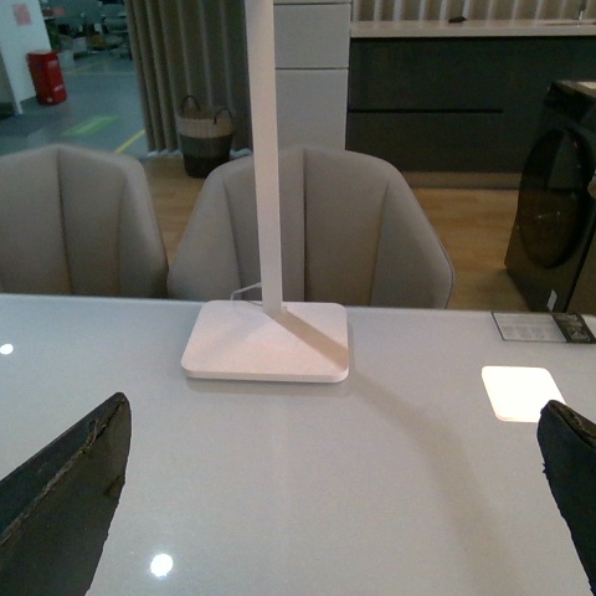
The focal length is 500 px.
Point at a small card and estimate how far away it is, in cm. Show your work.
Position in the image: (559, 328)
Endpoints: (496, 325), (587, 328)
Apparent size = √((587 − 496)² + (328 − 325)²) = 91 px
Real size ≈ 13.3 cm
Distance from the camera = focal length × real size ÷ apparent size = 500 × 13.3 ÷ 91 = 73.1 cm
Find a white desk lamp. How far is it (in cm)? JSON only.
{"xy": [294, 342], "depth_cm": 68.1}
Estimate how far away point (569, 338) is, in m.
0.711
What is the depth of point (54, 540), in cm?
7.3
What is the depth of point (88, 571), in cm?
8.4
